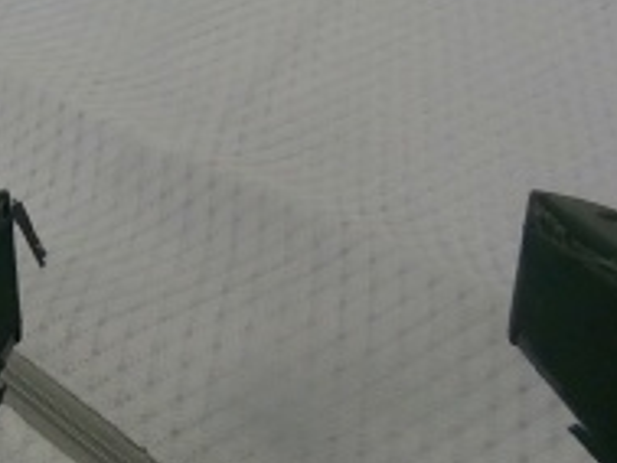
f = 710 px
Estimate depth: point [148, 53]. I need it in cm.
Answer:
The camera is 22.1 centimetres from point [148, 53].
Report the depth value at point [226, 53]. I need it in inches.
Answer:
Approximately 8.8 inches.
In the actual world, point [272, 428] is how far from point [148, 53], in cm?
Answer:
The distance is about 12.5 centimetres.
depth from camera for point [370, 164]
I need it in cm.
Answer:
The camera is 20.6 centimetres from point [370, 164].
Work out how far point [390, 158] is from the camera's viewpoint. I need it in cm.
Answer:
Roughly 20.8 centimetres from the viewpoint.
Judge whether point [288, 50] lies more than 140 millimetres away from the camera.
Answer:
yes
